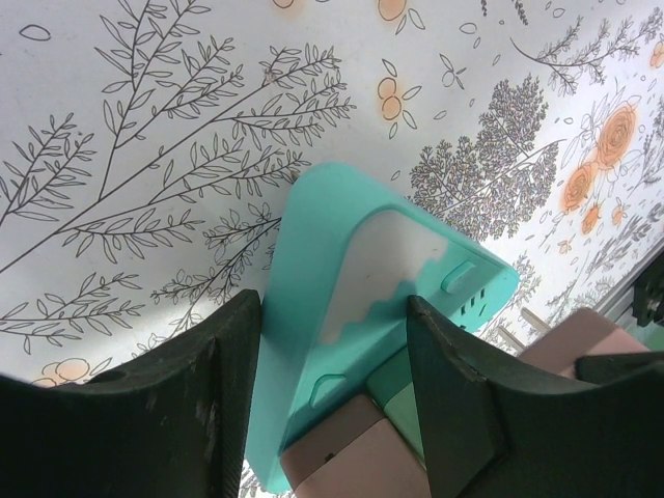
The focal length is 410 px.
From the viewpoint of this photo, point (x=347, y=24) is 14.1 cm away.
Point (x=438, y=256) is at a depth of 14.3 cm.
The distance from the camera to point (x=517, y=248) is 24.7 cm.
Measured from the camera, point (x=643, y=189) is 30.7 cm away.
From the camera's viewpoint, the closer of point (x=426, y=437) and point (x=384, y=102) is point (x=426, y=437).
